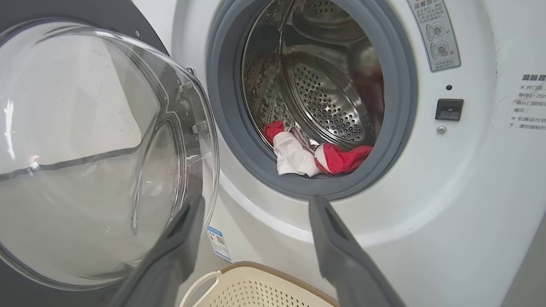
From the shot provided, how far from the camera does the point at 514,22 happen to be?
208 millimetres

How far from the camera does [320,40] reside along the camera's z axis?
59.6 centimetres

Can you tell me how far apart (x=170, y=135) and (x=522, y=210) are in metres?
0.358

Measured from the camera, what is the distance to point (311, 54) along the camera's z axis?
2.045 feet

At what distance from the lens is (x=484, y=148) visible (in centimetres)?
25.3

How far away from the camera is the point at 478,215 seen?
27.7 centimetres

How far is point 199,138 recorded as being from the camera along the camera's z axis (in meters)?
0.329

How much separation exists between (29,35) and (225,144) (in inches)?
12.72

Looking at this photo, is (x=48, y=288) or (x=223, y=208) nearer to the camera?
(x=48, y=288)

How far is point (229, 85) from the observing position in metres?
0.455

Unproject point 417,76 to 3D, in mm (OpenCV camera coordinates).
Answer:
(144, -77, 274)

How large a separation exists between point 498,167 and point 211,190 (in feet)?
1.017

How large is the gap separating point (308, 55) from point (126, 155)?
50.6 cm

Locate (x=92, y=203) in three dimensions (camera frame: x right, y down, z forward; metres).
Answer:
(-0.157, 0.044, 0.211)

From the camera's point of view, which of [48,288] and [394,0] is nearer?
[48,288]

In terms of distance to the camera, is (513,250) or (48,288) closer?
(48,288)

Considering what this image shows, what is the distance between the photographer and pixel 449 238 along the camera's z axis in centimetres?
30.4

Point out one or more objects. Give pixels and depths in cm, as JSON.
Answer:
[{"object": "machine", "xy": [468, 182], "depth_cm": 27.3}]
